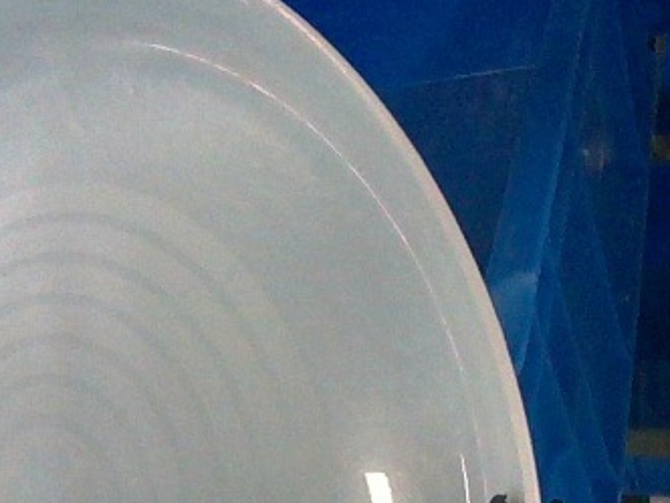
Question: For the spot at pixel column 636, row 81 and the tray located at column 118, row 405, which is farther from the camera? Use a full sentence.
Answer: Of the spot at pixel column 636, row 81 and the tray located at column 118, row 405, the camera is farther from the spot at pixel column 636, row 81.

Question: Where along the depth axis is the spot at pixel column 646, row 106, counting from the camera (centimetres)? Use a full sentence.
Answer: Along the camera's viewing axis, the spot at pixel column 646, row 106 is 49.1 centimetres out.

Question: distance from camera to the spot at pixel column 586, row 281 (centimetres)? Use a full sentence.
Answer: The depth of the spot at pixel column 586, row 281 is 29.9 centimetres.

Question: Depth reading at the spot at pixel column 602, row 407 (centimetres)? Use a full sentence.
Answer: The camera is separated from the spot at pixel column 602, row 407 by 32.2 centimetres.

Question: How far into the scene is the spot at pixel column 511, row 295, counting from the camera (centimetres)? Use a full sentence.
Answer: The z-distance from the camera to the spot at pixel column 511, row 295 is 22.4 centimetres.

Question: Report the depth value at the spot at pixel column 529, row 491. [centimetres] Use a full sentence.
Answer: Looking through the camera, the spot at pixel column 529, row 491 is about 8.5 centimetres away.

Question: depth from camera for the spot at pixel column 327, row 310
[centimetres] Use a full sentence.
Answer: The image puts the spot at pixel column 327, row 310 at a depth of 11.5 centimetres.

